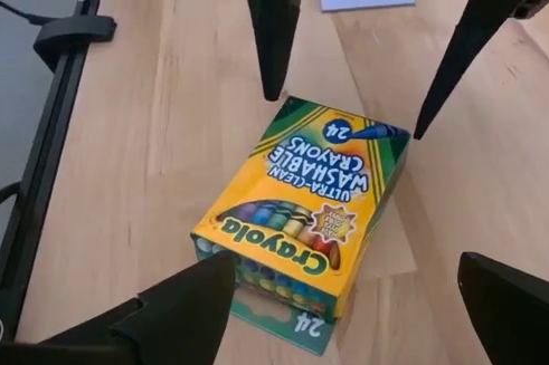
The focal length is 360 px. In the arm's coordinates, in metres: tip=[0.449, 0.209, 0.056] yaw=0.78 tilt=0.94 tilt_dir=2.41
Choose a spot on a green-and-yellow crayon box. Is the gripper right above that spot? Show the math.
Green-and-yellow crayon box: pixel (293, 213)
Going straight down, the gripper lands at: (351, 322)
Gap right in the image ≈ -0.024 m
Gap up in the image ≈ 0.041 m
Image right, in the arm's axes = (cos(yaw), sin(yaw)) = (cos(0.78), sin(0.78)) = (0.711, 0.703)
Image up, in the arm's axes = (-sin(yaw), cos(yaw)) = (-0.703, 0.711)
Move = gap right × image right + gap up × image up = -0.024 × (0.711, 0.703) + 0.041 × (-0.703, 0.711) = (-0.046, 0.012) m
Target = tip + move = (0.449, 0.209) + (-0.046, 0.012) = (0.403, 0.221) m
Length of the move = √((-0.046)² + 0.012²) = 0.048 m
Lined up (within 0.02 m)? 0.048 ≥ 0.02, so no
